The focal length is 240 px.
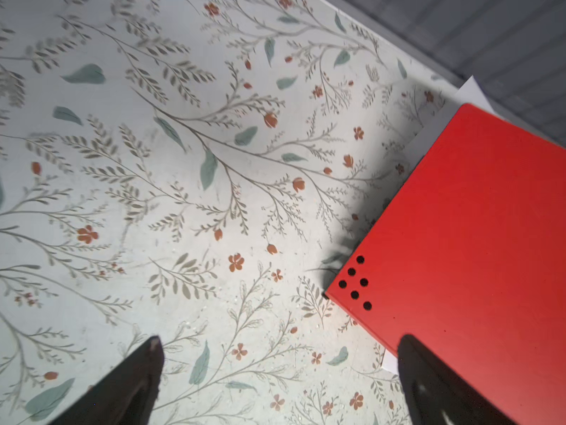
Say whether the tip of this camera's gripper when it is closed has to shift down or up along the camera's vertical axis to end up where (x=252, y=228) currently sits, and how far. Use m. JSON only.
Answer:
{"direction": "up", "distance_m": 0.036}

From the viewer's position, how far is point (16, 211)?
0.18 metres

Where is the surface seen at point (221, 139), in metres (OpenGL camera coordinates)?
(-0.064, 0.071, -0.247)

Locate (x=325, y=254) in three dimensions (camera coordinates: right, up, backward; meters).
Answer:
(0.049, -0.044, -0.271)

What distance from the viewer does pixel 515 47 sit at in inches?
13.89

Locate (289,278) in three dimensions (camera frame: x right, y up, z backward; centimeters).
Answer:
(0.7, -6.5, -25.3)

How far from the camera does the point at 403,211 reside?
0.821 ft

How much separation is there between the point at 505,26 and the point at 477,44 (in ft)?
0.11

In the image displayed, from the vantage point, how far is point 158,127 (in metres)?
0.23

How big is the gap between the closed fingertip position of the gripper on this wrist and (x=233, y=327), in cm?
15.1

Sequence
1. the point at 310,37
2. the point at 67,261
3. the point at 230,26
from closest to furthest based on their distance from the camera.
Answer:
the point at 67,261 < the point at 230,26 < the point at 310,37

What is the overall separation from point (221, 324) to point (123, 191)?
0.476 feet

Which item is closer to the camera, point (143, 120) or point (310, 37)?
point (143, 120)

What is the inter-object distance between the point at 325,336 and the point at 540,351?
186 mm

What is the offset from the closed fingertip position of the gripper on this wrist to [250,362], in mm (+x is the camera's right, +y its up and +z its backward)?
(-29, -84, -136)

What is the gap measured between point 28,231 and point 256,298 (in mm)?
195

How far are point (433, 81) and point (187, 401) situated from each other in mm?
488

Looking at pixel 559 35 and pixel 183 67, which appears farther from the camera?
pixel 559 35

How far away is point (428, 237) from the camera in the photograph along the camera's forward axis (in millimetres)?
241

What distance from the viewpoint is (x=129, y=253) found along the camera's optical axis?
20.8 cm

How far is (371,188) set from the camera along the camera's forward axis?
11.94 inches

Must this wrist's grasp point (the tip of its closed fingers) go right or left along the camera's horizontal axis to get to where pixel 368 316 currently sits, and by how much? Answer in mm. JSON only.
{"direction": "right", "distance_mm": 85}

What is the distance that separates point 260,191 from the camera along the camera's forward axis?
255 millimetres

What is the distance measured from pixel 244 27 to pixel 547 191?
355mm

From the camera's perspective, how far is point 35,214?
0.19 metres

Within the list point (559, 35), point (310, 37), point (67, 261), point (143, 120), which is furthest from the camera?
point (559, 35)
